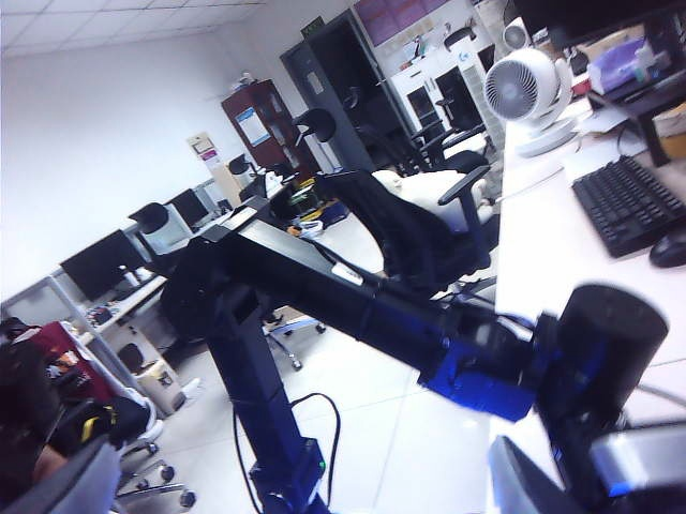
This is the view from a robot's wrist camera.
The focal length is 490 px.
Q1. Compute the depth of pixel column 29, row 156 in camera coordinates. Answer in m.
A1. 3.2

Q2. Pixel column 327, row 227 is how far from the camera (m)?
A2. 4.8

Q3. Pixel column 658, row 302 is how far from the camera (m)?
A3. 0.7

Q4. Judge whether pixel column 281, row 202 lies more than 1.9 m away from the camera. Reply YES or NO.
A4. YES

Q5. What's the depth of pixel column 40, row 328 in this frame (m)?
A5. 2.3

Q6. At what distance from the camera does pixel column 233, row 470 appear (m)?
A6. 2.3

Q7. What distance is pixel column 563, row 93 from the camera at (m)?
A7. 1.4

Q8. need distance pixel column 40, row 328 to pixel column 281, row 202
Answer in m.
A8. 2.6

